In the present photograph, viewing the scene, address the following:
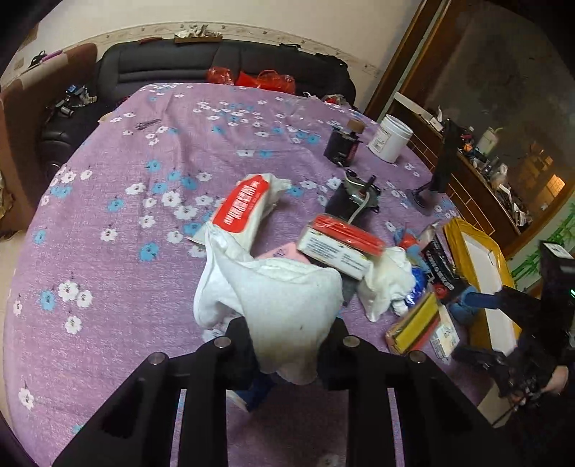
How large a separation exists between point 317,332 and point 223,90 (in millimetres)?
647

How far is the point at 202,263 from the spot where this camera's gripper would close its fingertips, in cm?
11.4

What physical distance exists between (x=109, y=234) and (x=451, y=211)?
0.698 metres

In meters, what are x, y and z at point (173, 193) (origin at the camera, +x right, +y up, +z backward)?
(-0.142, 0.060, -0.245)

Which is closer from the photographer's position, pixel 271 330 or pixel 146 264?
pixel 271 330

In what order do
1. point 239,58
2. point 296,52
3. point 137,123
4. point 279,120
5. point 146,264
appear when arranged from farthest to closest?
1. point 296,52
2. point 239,58
3. point 279,120
4. point 137,123
5. point 146,264

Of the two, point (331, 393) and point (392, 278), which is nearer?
point (331, 393)

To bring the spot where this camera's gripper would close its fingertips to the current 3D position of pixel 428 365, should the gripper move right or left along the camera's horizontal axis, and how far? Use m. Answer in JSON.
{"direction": "right", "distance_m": 0.052}

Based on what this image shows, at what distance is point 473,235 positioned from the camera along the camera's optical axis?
392 mm

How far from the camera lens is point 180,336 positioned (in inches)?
6.30

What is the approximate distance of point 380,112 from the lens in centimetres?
145.4

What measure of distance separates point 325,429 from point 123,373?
7.10 inches

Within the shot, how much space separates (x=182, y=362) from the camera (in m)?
0.070

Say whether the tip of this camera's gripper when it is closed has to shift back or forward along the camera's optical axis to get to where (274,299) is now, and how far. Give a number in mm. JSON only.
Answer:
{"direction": "back", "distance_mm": 39}

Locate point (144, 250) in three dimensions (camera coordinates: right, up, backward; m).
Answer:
(-0.145, -0.009, -0.192)

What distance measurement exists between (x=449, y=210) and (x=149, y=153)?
66.9 cm

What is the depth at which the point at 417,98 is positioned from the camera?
45.76 inches

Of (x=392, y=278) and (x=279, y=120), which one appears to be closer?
(x=392, y=278)

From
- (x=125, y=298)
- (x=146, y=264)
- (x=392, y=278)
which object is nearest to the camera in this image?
(x=125, y=298)

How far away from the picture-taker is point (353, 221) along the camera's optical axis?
0.927 feet

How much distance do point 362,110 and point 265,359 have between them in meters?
2.126

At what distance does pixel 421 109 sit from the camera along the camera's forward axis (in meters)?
1.045

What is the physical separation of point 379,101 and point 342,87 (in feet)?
1.155

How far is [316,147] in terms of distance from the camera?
420mm

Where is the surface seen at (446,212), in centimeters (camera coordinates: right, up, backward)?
(41.1, 7.6, -45.9)

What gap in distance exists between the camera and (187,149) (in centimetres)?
29.7

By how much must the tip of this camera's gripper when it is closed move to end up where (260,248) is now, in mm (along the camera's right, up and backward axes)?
(-29, 27, -109)
